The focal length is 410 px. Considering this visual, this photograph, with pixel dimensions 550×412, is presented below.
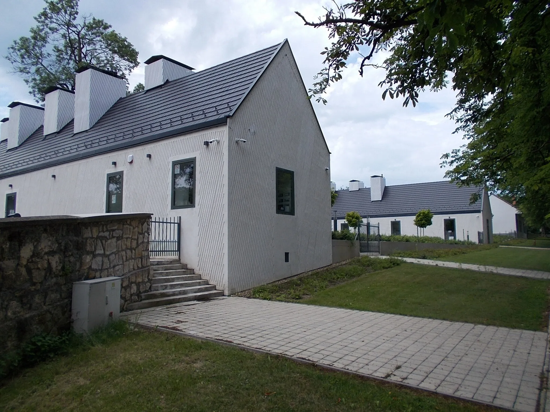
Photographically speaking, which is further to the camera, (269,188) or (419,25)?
(269,188)

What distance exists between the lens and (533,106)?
6941 millimetres

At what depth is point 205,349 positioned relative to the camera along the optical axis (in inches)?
215

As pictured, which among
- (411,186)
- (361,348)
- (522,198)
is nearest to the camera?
(361,348)

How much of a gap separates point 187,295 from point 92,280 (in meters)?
3.34

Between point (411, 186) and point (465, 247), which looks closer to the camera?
point (465, 247)

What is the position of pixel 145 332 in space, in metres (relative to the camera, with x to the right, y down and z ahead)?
(-2.04, 1.99, 6.36)

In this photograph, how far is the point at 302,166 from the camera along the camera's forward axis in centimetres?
1434

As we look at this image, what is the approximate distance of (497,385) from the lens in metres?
4.44

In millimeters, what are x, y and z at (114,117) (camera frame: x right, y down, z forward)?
(-6730, -3723, 17016)

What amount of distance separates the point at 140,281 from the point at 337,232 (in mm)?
11669

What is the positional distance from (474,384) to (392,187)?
38336 mm

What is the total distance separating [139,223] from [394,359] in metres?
5.79

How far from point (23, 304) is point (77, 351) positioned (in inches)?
39.1

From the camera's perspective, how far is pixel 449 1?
3.99 m

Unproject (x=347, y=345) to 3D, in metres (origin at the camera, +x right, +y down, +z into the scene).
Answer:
(1.03, 2.00, 5.80)

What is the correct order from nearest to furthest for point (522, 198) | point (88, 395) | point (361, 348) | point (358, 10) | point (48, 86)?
point (88, 395), point (361, 348), point (358, 10), point (522, 198), point (48, 86)

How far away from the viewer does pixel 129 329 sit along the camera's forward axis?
6488 millimetres

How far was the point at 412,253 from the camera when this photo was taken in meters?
20.3

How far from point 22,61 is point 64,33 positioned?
3.45m

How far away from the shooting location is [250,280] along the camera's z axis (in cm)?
1141

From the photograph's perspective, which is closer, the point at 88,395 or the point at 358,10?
the point at 88,395

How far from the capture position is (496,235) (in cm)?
4709
